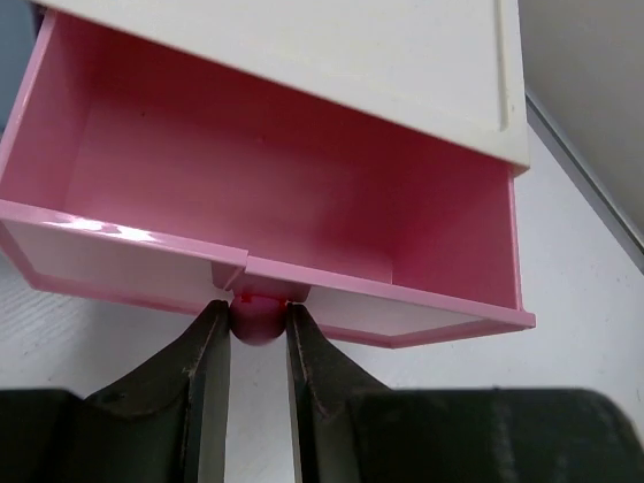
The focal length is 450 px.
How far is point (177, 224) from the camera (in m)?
0.18
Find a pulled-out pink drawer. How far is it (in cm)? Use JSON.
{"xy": [165, 178], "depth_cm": 18.2}
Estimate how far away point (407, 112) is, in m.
0.13
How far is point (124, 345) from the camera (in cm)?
23.9
